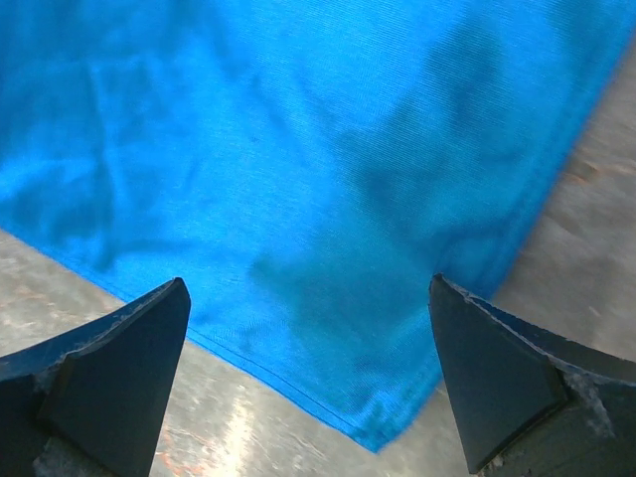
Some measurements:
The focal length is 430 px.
What is the distance between the camera and the surface at [612, 59]? Give it in cm.
Answer: 12.6 cm
Along the viewing direction, how far away is the surface at [514, 444]? Give it in cm.
Answer: 8.7 cm
Estimate the camera's range to the surface at [258, 131]. Give it in cm.
Answer: 16.8 cm
I want to know how far the surface at [80, 445] is from the camera. Give it in cm.
Answer: 7.9 cm
